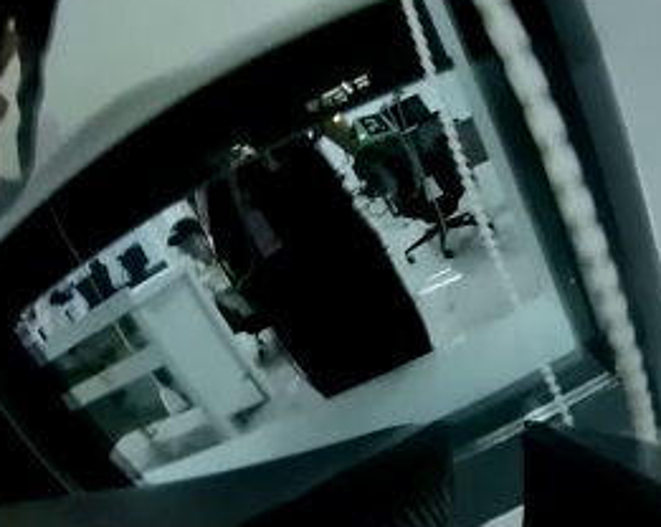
Could you figure out which of the spot at 317,3 and the spot at 125,122 is farther away? Answer in a sentence.
It would be the spot at 125,122.
Could you figure out which of the spot at 330,3 and the spot at 257,439 is farther away? Answer in a sentence.
It would be the spot at 257,439.
Could you figure out which of the spot at 340,464 and the spot at 606,399 is farther away? Answer in a sentence.
It would be the spot at 606,399.
Need depth of the spot at 396,393 from the camera. Report lengths in metres. Tell me briefly.
About 0.780 metres.
